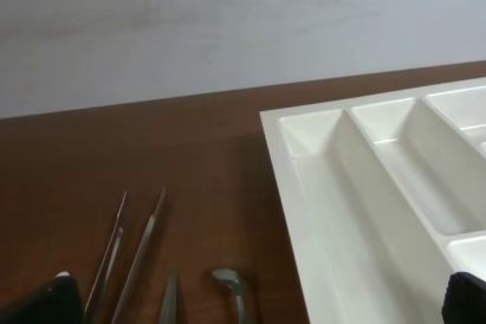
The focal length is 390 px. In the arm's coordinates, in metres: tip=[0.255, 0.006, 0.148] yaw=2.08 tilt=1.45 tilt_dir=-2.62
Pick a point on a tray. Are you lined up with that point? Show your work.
Tray: at (471, 175)
Where the gripper would land if it went straight down: below the picture
Offset right in the picture: about 0.168 m
Offset up in the picture: about 0.212 m
Picture right, in the arm's axes = (cos(yaw), sin(yaw)) = (cos(2.08), sin(2.08)) = (-0.487, 0.873)
Picture up, in the arm's axes = (-sin(yaw), cos(yaw)) = (-0.873, -0.487)
Move = offset right * picture right + offset up * picture up = 0.168 * (-0.487, 0.873) + 0.212 * (-0.873, -0.487) = (-0.267, 0.043) m
Target = tip + move = (0.255, 0.006) + (-0.267, 0.043) = (-0.012, 0.049) m
Length of the move = sqrt((-0.267)^2 + 0.043^2) = 0.270 m
Lined up (within 0.02 m)? 0.270 >= 0.02, so no
